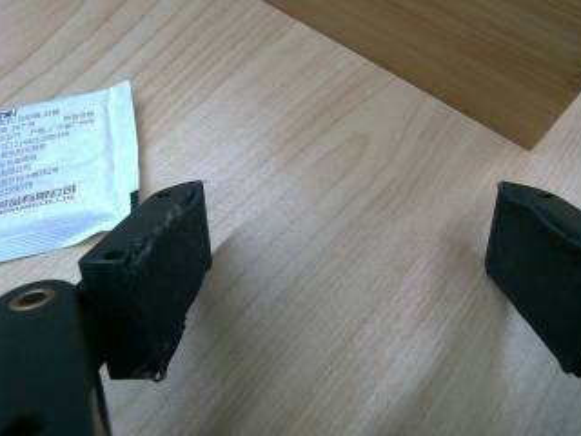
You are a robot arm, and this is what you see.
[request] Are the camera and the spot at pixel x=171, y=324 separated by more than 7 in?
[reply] No.
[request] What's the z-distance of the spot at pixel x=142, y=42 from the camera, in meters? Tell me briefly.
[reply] The spot at pixel x=142, y=42 is at a depth of 0.137 m.
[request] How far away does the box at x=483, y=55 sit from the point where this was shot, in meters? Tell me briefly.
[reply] The box at x=483, y=55 appears at a camera distance of 0.099 m.
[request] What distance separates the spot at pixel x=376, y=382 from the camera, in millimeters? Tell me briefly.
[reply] From the viewpoint of this photo, the spot at pixel x=376, y=382 is 87 mm away.
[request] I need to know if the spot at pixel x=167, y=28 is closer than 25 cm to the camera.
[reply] Yes.
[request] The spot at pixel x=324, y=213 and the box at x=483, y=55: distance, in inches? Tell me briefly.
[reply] From the spot at pixel x=324, y=213 to the box at x=483, y=55 it is 2.3 in.
